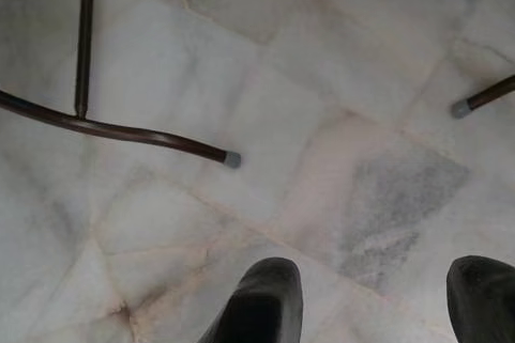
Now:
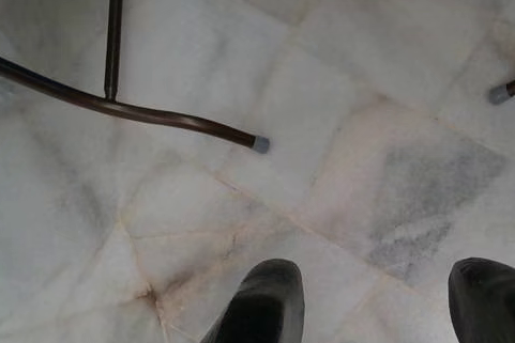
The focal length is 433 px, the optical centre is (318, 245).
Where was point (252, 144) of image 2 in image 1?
[223, 159]
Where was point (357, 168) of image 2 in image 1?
[327, 181]
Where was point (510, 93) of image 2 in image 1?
[471, 107]
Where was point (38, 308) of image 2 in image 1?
[7, 328]
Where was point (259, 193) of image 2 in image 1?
[232, 208]
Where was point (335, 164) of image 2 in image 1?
[306, 177]
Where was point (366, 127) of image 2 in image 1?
[335, 142]
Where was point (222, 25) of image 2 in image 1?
[193, 44]
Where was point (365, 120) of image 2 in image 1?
[334, 134]
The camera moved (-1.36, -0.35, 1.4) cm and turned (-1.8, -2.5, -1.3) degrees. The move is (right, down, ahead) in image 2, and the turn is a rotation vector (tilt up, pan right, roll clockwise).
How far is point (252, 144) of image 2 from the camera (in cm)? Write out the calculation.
Same point in image 1: (223, 159)
Lens distortion: small
Corrected for the turn = (223, 159) rotated by (1.8, 2.5, 1.3) degrees = (244, 144)
Disparity in x = 244 − 252 = -8 px, too small to triangulate
Depth by eye ≈ 68.0 cm
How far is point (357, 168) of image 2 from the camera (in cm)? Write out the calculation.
Same point in image 1: (327, 181)
Lens distortion: small
Corrected for the turn = (327, 181) rotated by (1.8, 2.5, 1.3) degrees = (348, 167)
Disparity in x = 348 − 357 = -9 px, too small to triangulate
Depth by eye ≈ 68.5 cm
